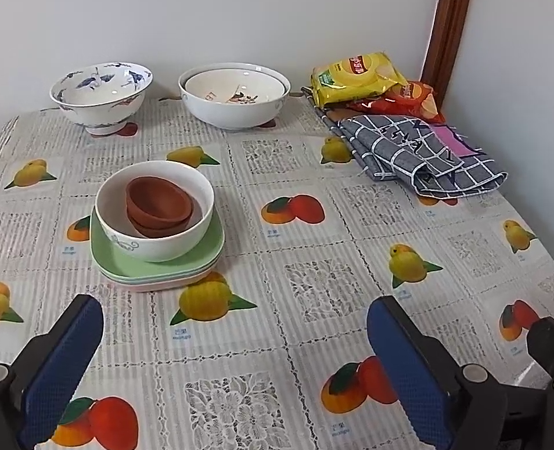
**Question:** Which object, the wide white bowl at (x=234, y=94) or pixel (x=334, y=203), has more distance to the camera?
**Answer:** the wide white bowl at (x=234, y=94)

**Question:** Tell me the distance from the viewpoint to pixel (x=129, y=129). Measure in centimetres.
**Answer:** approximately 56.2 centimeters

**Question:** Of pixel (x=497, y=364) and pixel (x=273, y=202), which sits deeper in the scene?
**Answer:** pixel (x=273, y=202)

**Question:** Which is nearer to us in this shot, pixel (x=121, y=59) or pixel (x=225, y=214)?
**Answer:** pixel (x=225, y=214)

